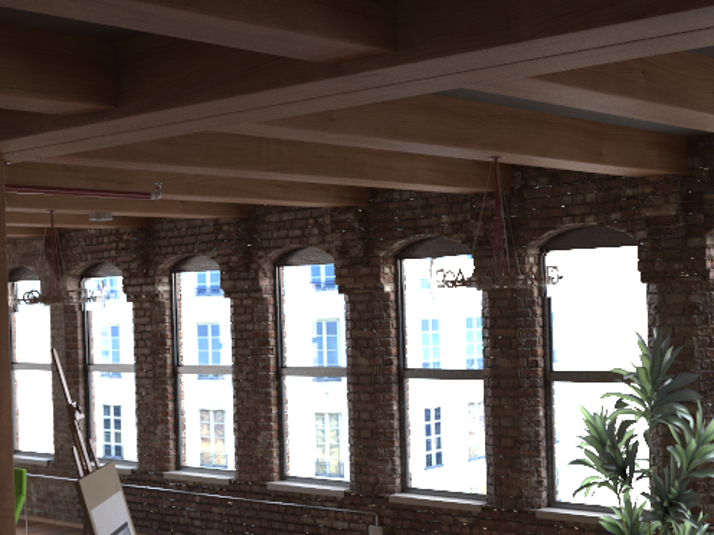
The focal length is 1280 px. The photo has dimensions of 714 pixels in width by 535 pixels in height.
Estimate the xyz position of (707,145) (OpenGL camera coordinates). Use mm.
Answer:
(2391, 828, -8727)

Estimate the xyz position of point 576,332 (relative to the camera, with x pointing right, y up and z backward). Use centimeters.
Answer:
(167, -50, -967)

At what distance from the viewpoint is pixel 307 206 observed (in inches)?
417

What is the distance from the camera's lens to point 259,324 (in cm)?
1174

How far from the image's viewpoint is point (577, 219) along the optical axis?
9393mm

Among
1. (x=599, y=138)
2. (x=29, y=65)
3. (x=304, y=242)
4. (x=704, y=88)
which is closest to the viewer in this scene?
(x=29, y=65)

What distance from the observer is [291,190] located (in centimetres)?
1009

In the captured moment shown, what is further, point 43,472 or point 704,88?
point 43,472

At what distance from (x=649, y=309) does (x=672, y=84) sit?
373cm

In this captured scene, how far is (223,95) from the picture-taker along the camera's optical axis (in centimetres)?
476

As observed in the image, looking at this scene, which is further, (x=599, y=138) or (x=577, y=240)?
(x=577, y=240)

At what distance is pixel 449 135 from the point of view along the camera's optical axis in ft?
22.3

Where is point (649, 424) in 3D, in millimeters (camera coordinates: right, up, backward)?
(1910, -1028, -8275)

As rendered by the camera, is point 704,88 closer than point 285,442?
Yes

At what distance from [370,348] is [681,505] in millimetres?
3431

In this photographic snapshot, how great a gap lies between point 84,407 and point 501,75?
1010 cm

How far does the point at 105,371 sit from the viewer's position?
13.5 metres

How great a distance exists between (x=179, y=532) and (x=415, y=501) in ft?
10.1

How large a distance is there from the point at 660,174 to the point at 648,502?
2.22m

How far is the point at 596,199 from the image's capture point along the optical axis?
30.5 feet

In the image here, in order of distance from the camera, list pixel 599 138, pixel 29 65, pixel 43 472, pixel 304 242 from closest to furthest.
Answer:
pixel 29 65, pixel 599 138, pixel 304 242, pixel 43 472

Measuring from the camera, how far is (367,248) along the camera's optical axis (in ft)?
35.3

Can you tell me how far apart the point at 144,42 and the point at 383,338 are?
5.97 metres
